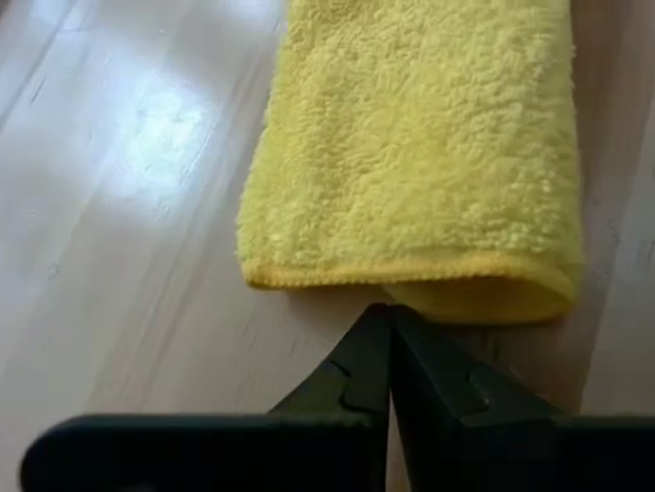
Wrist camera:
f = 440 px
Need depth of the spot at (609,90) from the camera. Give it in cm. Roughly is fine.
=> 11
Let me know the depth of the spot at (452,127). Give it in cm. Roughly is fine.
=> 12
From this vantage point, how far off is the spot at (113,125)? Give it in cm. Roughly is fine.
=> 19
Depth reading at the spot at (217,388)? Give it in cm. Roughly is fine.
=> 13
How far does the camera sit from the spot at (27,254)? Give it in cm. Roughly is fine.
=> 19
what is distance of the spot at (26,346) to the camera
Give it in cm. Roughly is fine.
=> 17
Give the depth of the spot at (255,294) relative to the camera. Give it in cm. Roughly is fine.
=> 14
